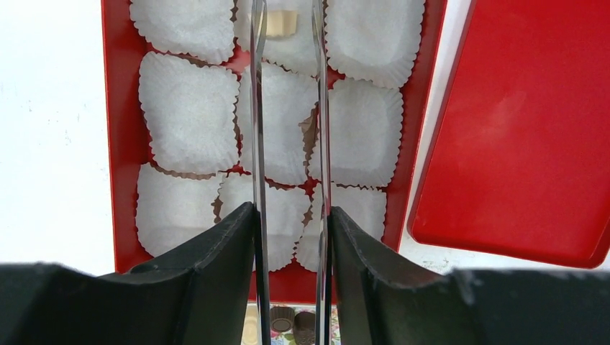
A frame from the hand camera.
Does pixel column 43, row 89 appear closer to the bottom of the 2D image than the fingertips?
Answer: No.
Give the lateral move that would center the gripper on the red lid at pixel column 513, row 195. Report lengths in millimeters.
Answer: 198 mm to the right.
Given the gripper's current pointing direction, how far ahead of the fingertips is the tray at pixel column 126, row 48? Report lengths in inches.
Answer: Roughly 4.3 in.
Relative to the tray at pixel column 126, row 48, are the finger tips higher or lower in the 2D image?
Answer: Lower.
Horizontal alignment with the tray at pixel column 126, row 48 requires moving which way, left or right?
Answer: Left.
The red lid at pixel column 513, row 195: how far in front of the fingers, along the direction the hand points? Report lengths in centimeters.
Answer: Roughly 8.6 cm.
